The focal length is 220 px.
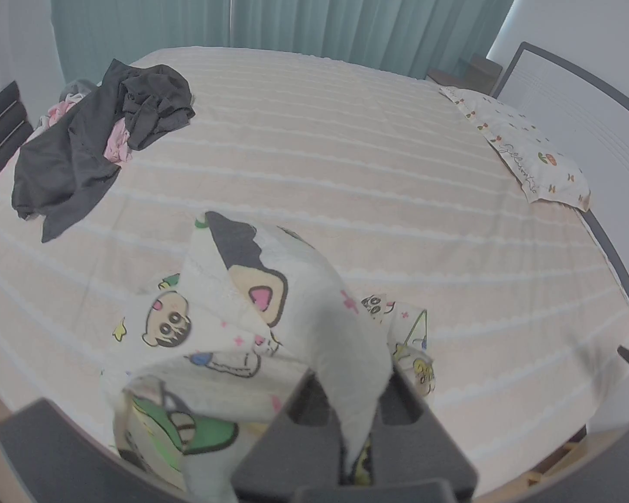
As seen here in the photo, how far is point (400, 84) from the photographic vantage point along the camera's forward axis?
2.538 ft

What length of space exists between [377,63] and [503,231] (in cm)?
134.7

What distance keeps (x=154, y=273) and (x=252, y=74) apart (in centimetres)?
73.6

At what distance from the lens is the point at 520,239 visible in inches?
13.63

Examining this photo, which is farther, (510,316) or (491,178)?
(491,178)

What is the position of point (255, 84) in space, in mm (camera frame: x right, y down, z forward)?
(-203, -506, 581)

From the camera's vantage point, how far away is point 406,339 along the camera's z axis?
0.756 feet

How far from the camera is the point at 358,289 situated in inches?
10.75

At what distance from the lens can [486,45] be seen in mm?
813

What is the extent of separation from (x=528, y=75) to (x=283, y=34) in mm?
1400

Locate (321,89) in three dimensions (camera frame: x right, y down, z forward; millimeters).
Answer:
(5, -512, 607)

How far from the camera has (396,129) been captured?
510mm

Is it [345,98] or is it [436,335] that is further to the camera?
[345,98]

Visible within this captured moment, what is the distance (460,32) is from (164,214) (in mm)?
1803

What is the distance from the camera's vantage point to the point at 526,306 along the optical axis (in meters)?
0.27

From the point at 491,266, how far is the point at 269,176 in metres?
0.41

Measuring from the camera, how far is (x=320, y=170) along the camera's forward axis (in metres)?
0.38

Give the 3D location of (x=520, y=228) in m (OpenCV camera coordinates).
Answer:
(0.447, -0.038, 0.364)

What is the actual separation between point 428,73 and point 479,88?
37.5 cm

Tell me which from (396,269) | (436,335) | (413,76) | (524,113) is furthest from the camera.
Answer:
(413,76)

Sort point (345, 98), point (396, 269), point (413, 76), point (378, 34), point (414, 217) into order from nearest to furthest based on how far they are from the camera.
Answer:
point (396, 269) → point (414, 217) → point (345, 98) → point (378, 34) → point (413, 76)

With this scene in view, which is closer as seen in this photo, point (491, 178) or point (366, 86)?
point (491, 178)

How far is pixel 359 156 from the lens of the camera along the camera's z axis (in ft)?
1.38
